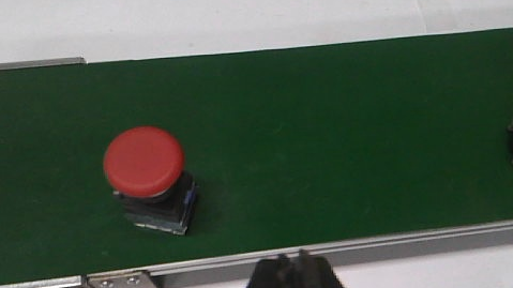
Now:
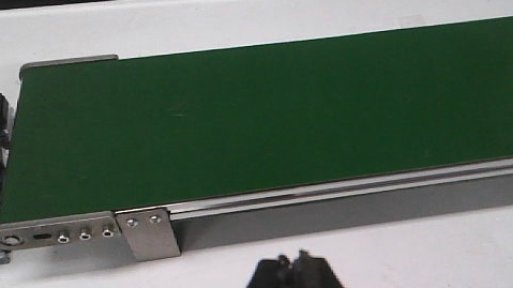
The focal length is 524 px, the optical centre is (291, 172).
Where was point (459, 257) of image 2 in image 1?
out of view
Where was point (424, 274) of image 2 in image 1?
out of view
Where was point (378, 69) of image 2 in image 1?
[393, 90]
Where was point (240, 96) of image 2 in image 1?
[231, 122]
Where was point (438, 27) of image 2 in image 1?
[466, 33]
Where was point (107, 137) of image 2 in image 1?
[74, 174]
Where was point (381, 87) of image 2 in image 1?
[396, 116]
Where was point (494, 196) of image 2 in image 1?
[506, 232]
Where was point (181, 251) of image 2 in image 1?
out of view
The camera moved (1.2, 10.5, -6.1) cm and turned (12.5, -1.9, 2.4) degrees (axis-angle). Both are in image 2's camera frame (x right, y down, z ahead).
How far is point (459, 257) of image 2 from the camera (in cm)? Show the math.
In image 1: out of view, so can't triangulate
Estimated depth: about 41.1 cm
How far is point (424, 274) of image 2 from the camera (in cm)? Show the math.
In image 1: out of view, so can't triangulate
Estimated depth: about 40.2 cm
